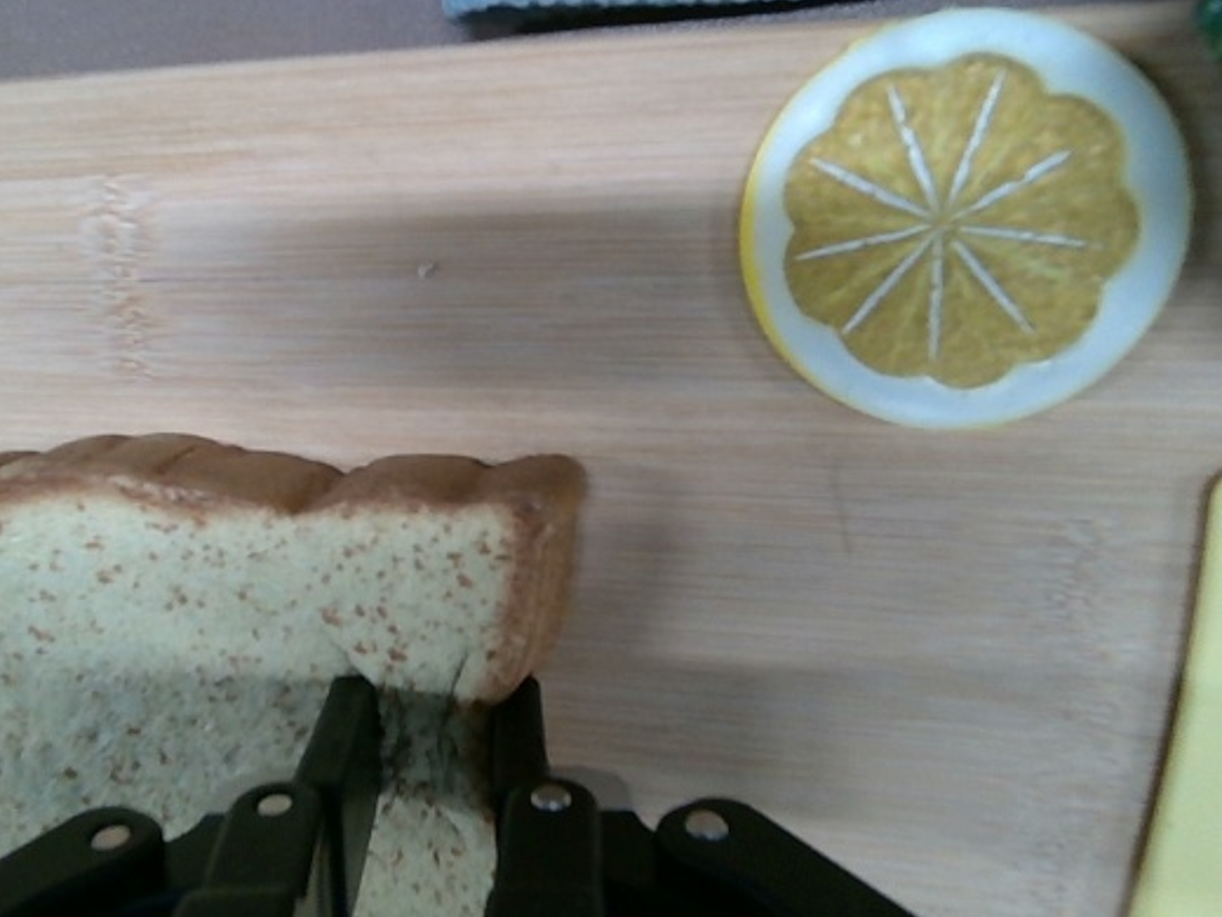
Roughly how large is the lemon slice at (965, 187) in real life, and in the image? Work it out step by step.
Real size ≈ 5.8 cm
Opposite edges: (965, 10), (965, 426)
Apparent size = 426 − 10 = 416 px
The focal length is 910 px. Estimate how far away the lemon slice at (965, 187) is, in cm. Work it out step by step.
Distance = focal length × real size / apparent size = 910 × 5.8 / 416 = 12.7 cm
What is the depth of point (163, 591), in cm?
15.4
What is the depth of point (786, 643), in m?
0.151
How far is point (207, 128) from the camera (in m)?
0.151
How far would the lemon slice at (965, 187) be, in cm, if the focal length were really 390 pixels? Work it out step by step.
Distance = focal length × real size / apparent size = 390 × 5.8 / 416 = 5.4 cm
